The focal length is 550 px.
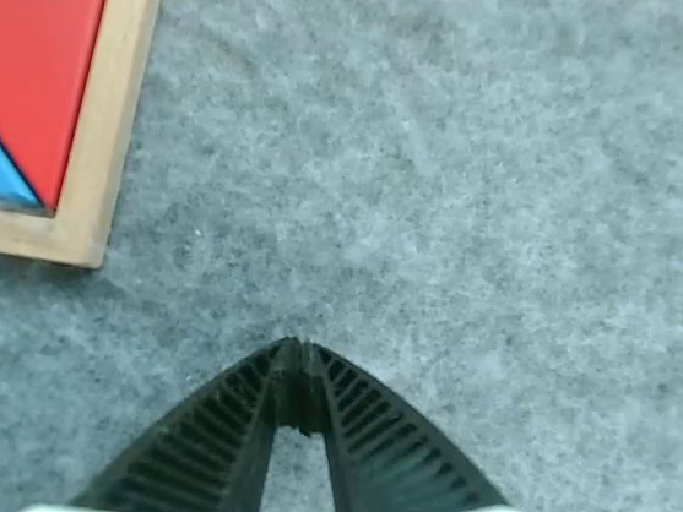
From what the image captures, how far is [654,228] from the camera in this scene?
0.481 feet

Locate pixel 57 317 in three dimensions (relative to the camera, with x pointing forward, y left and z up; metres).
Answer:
(0.129, 0.066, -0.014)

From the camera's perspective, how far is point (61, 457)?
125mm

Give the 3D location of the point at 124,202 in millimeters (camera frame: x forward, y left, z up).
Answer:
(134, 53, 13)

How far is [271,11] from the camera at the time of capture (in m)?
0.144

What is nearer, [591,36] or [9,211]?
[9,211]

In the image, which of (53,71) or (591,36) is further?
(591,36)

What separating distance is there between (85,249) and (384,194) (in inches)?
2.82

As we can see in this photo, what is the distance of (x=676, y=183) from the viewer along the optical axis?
14.9 centimetres

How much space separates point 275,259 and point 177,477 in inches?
2.41

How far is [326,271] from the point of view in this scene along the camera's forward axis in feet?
0.447

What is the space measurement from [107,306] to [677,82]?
16.1cm

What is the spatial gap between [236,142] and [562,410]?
105 mm

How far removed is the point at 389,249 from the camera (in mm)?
139

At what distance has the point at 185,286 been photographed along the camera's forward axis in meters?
0.132

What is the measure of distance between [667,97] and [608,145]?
23 mm

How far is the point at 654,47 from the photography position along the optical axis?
15.4 cm

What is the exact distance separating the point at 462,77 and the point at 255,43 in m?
0.055

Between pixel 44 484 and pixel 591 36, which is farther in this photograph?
pixel 591 36

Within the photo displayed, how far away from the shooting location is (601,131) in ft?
0.488

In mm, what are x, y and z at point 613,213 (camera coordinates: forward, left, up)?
(146, -71, 11)
